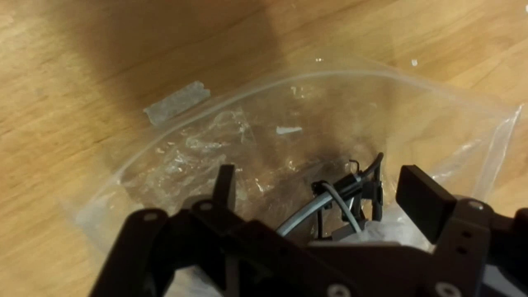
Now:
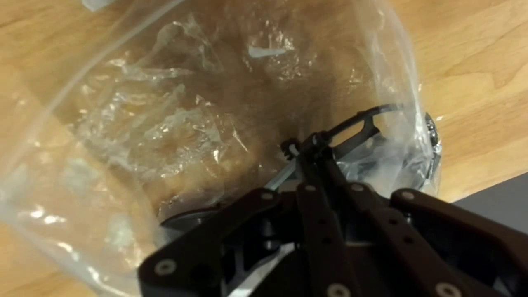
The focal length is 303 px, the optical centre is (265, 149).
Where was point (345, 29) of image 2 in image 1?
[346, 113]
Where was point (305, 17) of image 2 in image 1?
[316, 105]
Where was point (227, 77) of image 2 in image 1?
[260, 148]
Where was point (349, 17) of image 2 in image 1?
[348, 104]
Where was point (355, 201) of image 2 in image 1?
on the gripper
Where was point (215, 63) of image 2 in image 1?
[252, 138]
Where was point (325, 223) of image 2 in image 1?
on the gripper
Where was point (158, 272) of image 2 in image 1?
on the gripper
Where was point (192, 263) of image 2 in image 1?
on the gripper
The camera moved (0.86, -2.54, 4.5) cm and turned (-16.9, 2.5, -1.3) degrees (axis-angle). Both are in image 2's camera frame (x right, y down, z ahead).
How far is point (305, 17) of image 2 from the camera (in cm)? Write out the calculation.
In image 1: (316, 105)
Lens distortion: small
Without the rotation = (316, 105) rotated by (16.9, -2.5, 1.3) degrees = (309, 9)
Shift in y = 9 − 17 = -8 px, too small to triangulate
Depth ≈ 15.6 cm
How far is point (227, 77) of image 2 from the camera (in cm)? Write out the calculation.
In image 1: (260, 148)
Lens distortion: small
Without the rotation = (260, 148) rotated by (16.9, -2.5, 1.3) degrees = (247, 55)
Shift in y = 55 − 77 = -22 px
Pixels from centre = 55 − 149 = -94 px
Depth = (focal length × move down − pixels from centre × move ahead) / shift = (303 × (-2.54) − (-94) × 4.5) / (-22) = (-769.62 − (-423)) / (-22) = -346.62 / (-22) = 15.8 cm
